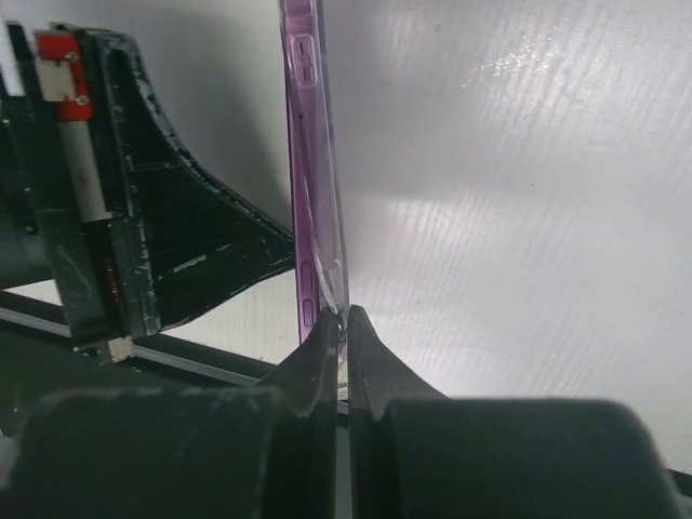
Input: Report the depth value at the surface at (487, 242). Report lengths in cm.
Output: The depth is 19.5 cm.
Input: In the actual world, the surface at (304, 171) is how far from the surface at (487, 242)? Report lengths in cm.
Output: Best guess: 9.9 cm.
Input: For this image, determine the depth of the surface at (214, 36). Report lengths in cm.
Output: Maybe 17.4 cm.
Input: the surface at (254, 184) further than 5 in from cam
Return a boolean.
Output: True
